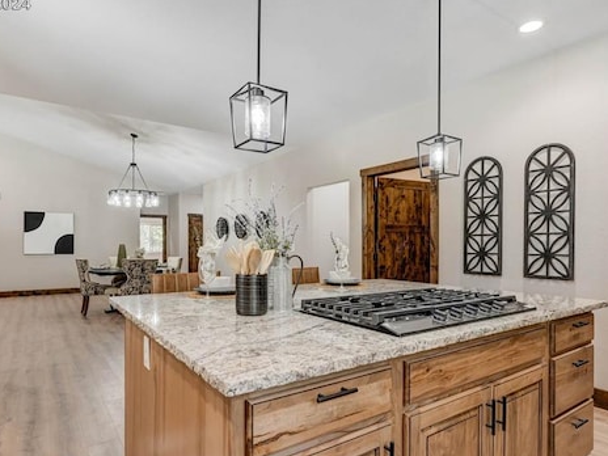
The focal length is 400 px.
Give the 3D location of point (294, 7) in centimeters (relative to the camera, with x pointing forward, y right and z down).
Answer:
(260, -7, -139)

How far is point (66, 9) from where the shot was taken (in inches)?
105

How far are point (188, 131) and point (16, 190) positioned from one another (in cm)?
520

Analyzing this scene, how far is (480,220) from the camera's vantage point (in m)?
3.62

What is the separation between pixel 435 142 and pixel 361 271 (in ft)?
8.17

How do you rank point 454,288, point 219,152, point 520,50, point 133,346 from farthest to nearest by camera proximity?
point 219,152 → point 520,50 → point 454,288 → point 133,346

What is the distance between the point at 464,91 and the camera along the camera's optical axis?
12.4 ft

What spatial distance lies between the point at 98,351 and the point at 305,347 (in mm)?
4011

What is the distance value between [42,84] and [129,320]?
321 cm

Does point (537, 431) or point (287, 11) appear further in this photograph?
point (287, 11)

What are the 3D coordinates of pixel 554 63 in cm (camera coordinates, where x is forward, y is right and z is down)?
(317, 189, -124)

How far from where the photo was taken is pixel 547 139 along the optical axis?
3208mm

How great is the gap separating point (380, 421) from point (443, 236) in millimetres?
3000

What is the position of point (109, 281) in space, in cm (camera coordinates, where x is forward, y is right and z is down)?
(833, -411, 113)

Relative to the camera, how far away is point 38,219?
28.9 feet

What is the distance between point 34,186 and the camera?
8.80 meters

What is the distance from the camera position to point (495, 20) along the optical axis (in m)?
2.76

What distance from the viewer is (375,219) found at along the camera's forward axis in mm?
4831

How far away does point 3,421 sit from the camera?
8.64ft

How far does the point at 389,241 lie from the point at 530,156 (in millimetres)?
1989

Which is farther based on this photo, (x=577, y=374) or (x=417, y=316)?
(x=577, y=374)

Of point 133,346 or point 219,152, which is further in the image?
point 219,152

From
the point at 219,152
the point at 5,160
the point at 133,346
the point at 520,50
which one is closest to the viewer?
the point at 133,346
